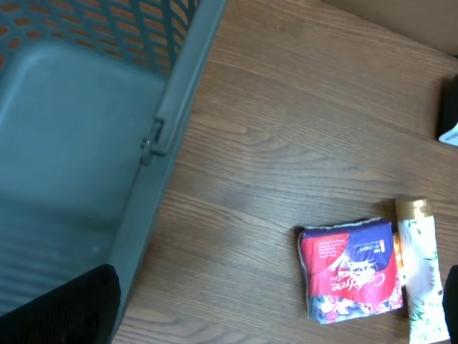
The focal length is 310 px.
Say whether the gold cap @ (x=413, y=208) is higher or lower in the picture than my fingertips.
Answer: higher
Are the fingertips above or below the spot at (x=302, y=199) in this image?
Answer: below
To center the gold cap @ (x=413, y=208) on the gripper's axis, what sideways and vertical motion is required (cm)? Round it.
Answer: 20 to the right / 17 down
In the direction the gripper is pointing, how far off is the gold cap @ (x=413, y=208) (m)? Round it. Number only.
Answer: 0.30
